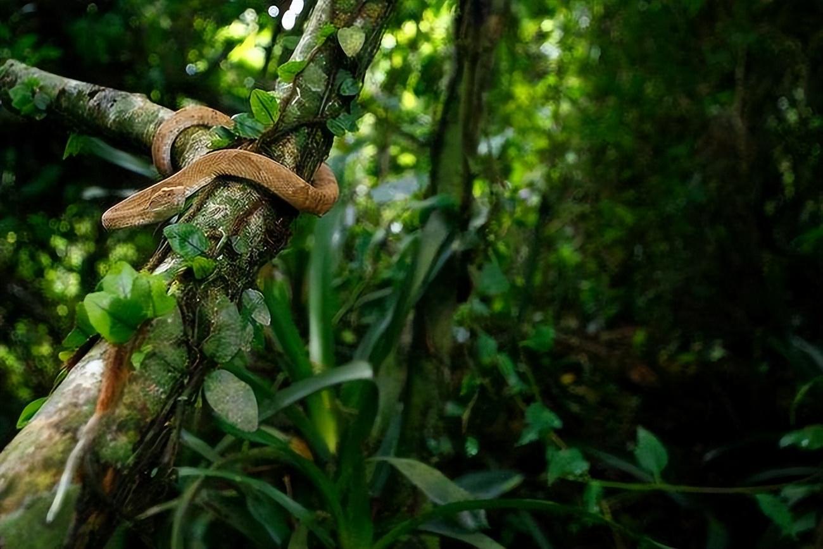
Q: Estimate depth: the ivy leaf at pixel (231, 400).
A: 0.847 m
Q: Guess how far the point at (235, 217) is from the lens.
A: 0.933 m
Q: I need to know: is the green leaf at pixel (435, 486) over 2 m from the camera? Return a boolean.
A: false
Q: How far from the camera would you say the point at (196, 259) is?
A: 0.859 m
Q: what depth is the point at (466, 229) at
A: 1.640 m
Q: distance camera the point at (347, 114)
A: 1.082 m
